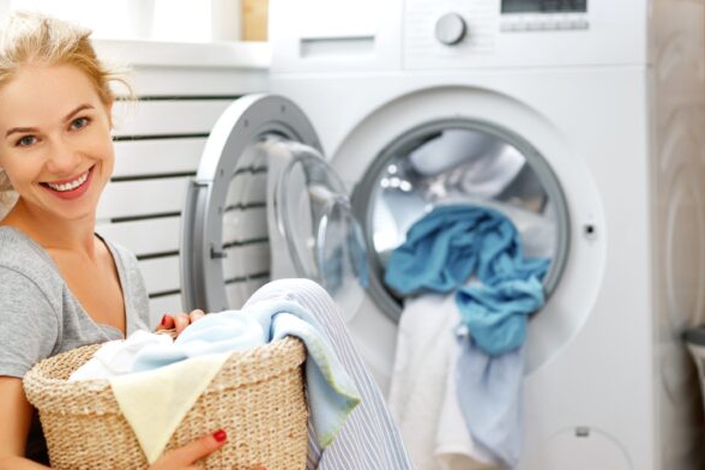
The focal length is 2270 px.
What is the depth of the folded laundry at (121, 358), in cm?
276.2
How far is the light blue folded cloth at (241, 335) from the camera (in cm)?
276.4
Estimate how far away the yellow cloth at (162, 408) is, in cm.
267.1
